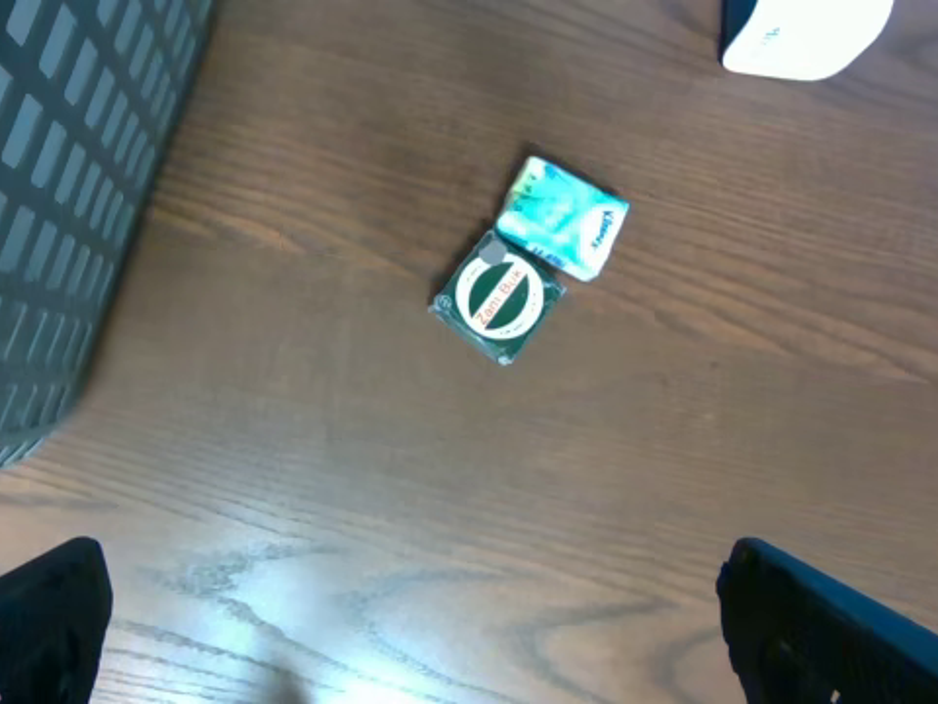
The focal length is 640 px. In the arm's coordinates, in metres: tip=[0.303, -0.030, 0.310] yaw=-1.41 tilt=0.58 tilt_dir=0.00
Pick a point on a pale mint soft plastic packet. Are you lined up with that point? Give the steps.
Pale mint soft plastic packet: pixel (563, 218)
Going straight down, the gripper lands at: (355, 459)
Gap right in the image ≈ 0.127 m
Gap up in the image ≈ 0.153 m
Image right, in the arm's axes = (cos(yaw), sin(yaw)) = (cos(-1.41), sin(-1.41)) = (0.160, -0.987)
Image up, in the arm's axes = (-sin(yaw), cos(yaw)) = (0.987, 0.160)
Move = gap right × image right + gap up × image up = 0.127 × (0.160, -0.987) + 0.153 × (0.987, 0.160) = (0.171, -0.101) m
Goal = tip + move = (0.303, -0.030) + (0.171, -0.101) = (0.474, -0.131) m
Length of the move = √(0.171² + (-0.101)²) = 0.199 m
Lined up (within 0.02 m)? 0.199 ≥ 0.02, so no
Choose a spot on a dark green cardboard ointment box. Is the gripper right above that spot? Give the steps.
Dark green cardboard ointment box: pixel (497, 300)
Going straight down, the gripper lands at: (355, 459)
Gap right in the image ≈ 0.086 m
Gap up in the image ≈ 0.100 m
Image right, in the arm's axes = (cos(yaw), sin(yaw)) = (cos(-1.41), sin(-1.41)) = (0.160, -0.987)
Image up, in the arm's axes = (-sin(yaw), cos(yaw)) = (0.987, 0.160)
Move = gap right × image right + gap up × image up = 0.086 × (0.160, -0.987) + 0.100 × (0.987, 0.160) = (0.112, -0.069) m
Goal = tip + move = (0.303, -0.030) + (0.112, -0.069) = (0.415, -0.099) m
Length of the move = √(0.112² + (-0.069)²) = 0.132 m
Lined up (within 0.02 m)? 0.132 ≥ 0.02, so no
